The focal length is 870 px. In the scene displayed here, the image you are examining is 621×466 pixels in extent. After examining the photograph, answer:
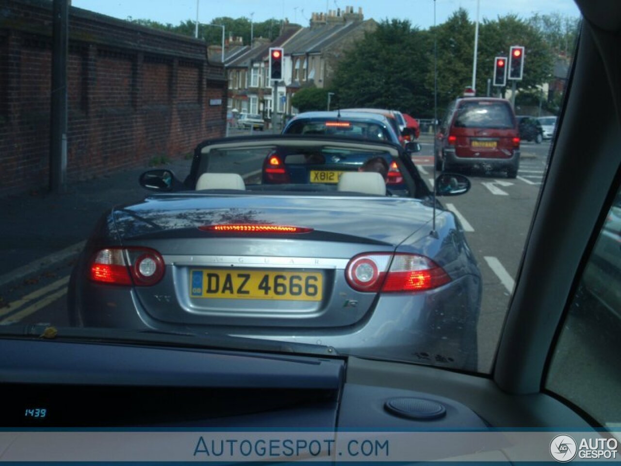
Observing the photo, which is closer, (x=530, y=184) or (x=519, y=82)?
(x=519, y=82)

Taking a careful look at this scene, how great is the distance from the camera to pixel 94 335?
2.31 meters

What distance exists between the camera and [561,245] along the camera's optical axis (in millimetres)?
2289

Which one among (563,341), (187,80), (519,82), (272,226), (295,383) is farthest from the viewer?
(187,80)

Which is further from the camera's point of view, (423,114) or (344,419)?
(423,114)

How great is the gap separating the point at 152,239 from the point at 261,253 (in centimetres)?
45

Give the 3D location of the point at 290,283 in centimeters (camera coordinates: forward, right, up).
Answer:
(332, -8, -19)

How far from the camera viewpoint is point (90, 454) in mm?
1734

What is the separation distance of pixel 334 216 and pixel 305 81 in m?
37.0

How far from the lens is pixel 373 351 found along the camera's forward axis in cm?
327

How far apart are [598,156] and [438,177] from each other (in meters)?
3.49

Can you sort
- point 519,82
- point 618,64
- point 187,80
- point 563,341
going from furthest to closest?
point 187,80 → point 519,82 → point 563,341 → point 618,64

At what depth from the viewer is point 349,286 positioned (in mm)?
3318

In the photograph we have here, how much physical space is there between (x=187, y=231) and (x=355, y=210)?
29.8 inches

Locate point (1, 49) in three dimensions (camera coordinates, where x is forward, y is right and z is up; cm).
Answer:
(1475, -524, 312)

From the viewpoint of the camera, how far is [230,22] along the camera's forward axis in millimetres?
14734

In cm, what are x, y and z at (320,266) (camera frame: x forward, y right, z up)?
(329, 4, -13)

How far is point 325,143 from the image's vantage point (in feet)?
18.4

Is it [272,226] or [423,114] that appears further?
[423,114]

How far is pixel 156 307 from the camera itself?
11.1 ft

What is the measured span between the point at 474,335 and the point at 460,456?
1.75 meters

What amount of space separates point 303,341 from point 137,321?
66 centimetres

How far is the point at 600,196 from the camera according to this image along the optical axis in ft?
7.13
